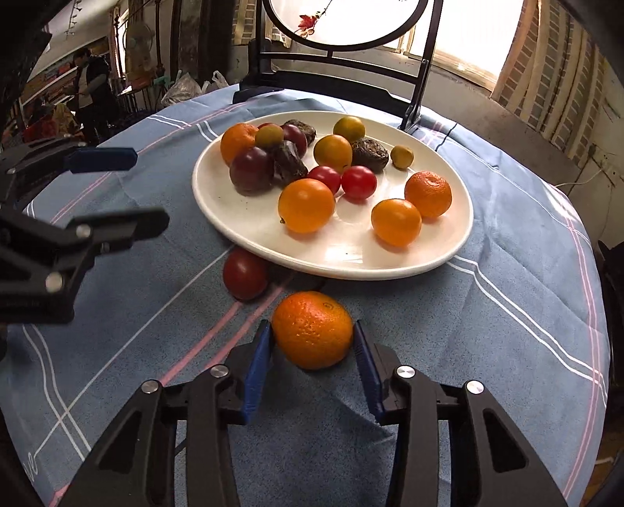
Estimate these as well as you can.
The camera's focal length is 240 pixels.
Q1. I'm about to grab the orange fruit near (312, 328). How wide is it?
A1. About 38 mm

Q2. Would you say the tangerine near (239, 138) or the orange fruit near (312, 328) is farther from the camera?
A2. The tangerine

